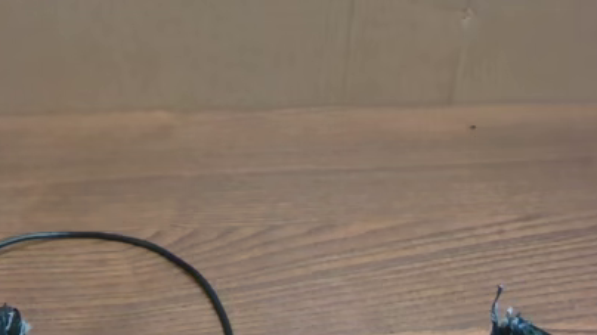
[request] What depth would a depth sensor at the camera report for the surface at (154,95)? Roughly is fine.
[reply] around 60 cm
[request] please estimate depth for the surface at (126,86)
Roughly is fine.
[reply] around 59 cm
[request] Depth of the surface at (98,115) from the viewer? Roughly is fine.
[reply] around 58 cm
